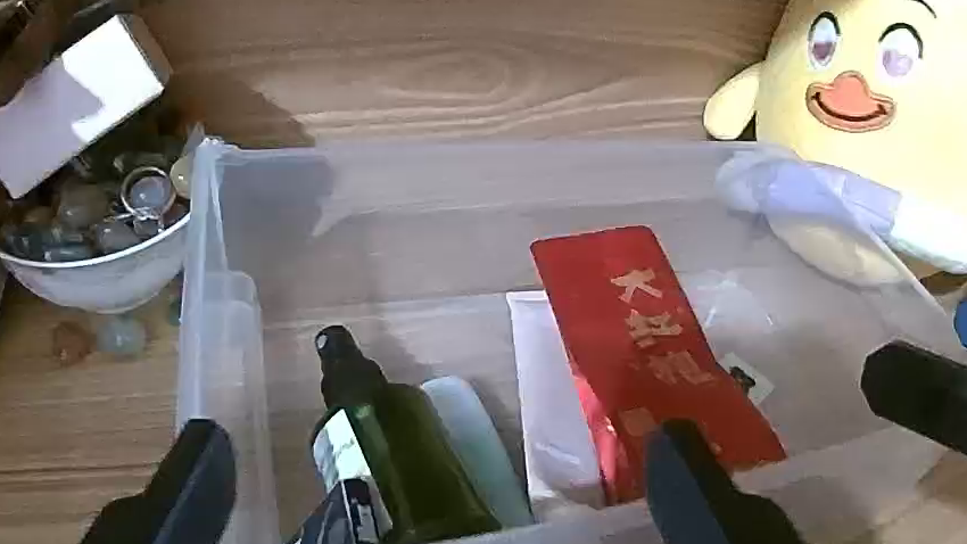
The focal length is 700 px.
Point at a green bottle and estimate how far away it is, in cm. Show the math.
Pixel: (382, 436)
Edges: (322, 479), (436, 414)
Span in the image = sqrt((436 - 322)^2 + (479 - 414)^2) = 131 px
Real span ≈ 3.9 cm
Depth = focal length * real span / span in the image = 700 * 3.9 / 131 = 20.8 cm
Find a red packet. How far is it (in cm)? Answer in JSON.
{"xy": [642, 359], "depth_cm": 24.2}
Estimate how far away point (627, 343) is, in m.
0.248
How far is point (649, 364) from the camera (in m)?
0.240
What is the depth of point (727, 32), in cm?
37.2
